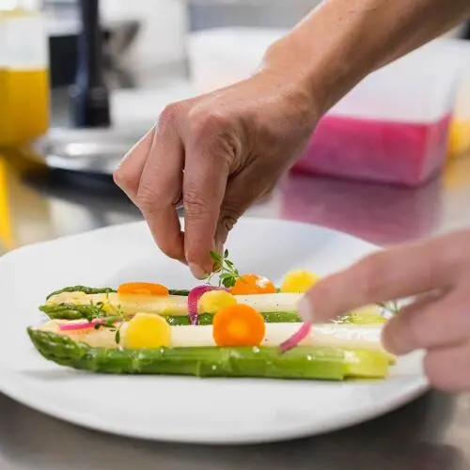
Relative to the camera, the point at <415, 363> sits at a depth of 57.6cm.
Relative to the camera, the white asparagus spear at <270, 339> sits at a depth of 60.5cm.
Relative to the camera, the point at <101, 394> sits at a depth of 55.3cm.
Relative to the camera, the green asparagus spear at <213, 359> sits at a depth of 57.8cm.
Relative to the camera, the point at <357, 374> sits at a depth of 57.2cm.
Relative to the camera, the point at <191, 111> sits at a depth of 67.1cm.
